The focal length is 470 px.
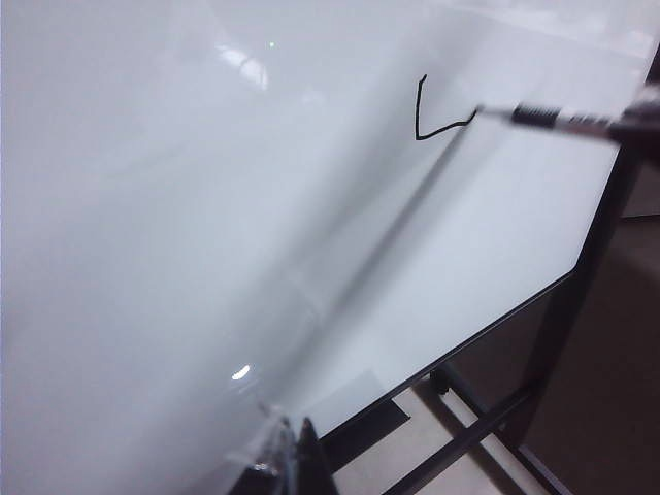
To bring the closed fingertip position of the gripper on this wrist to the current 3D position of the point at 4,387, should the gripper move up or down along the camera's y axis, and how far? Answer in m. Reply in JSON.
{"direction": "down", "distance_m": 0.035}

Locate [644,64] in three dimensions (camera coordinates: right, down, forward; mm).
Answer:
(286, -173, 438)

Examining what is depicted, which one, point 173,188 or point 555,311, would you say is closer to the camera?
point 173,188

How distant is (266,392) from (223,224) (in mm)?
182

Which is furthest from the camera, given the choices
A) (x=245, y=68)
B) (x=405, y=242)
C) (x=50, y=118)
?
(x=405, y=242)

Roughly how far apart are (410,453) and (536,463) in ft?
0.984

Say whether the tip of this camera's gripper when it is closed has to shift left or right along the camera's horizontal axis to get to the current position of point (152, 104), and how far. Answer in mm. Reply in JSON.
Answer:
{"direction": "left", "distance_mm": 74}

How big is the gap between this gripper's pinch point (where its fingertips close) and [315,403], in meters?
0.370

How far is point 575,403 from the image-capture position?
3.974 ft

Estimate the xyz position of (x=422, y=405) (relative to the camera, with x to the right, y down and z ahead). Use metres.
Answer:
(0.228, 0.430, 1.282)

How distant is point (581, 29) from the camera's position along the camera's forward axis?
1.167ft

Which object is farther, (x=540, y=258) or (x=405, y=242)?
(x=540, y=258)

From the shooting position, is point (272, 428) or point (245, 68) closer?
point (245, 68)

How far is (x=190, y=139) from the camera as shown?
0.229 m

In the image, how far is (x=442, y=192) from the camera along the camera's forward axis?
374 millimetres

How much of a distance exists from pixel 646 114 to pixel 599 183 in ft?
1.015

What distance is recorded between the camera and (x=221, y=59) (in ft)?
0.708

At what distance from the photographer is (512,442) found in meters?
1.109

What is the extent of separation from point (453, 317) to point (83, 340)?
0.369 meters

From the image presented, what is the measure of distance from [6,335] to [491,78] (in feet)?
1.085

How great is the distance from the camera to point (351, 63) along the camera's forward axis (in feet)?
0.844

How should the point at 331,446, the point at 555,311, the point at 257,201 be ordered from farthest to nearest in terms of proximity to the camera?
the point at 555,311
the point at 331,446
the point at 257,201

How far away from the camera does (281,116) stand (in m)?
0.250

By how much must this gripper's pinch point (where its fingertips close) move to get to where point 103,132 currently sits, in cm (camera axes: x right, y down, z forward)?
(-9.3, -8.8, 11.0)

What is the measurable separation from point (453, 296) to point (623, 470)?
93.3 centimetres

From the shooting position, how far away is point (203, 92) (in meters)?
0.220

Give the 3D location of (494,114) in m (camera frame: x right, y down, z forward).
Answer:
(0.118, -0.101, 0.355)
